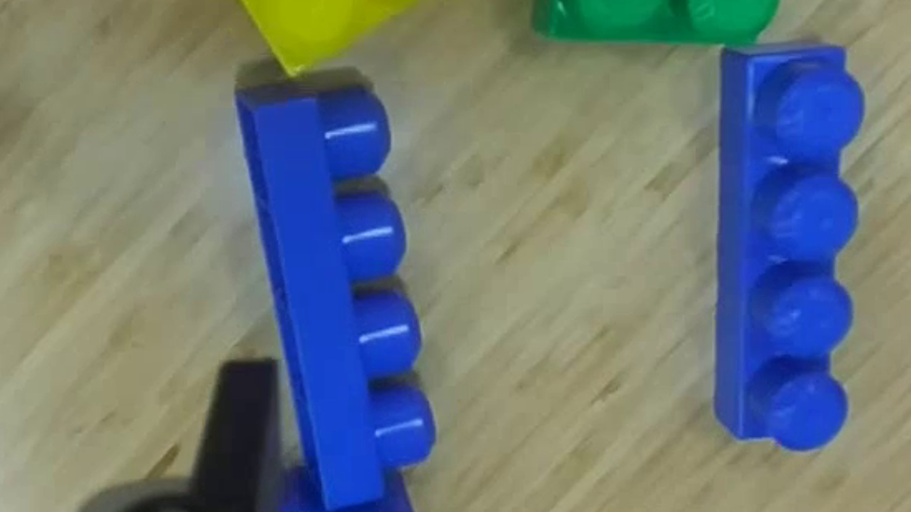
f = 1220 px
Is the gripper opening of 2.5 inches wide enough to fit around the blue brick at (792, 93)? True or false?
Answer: true
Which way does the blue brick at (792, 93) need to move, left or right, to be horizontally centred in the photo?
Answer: left
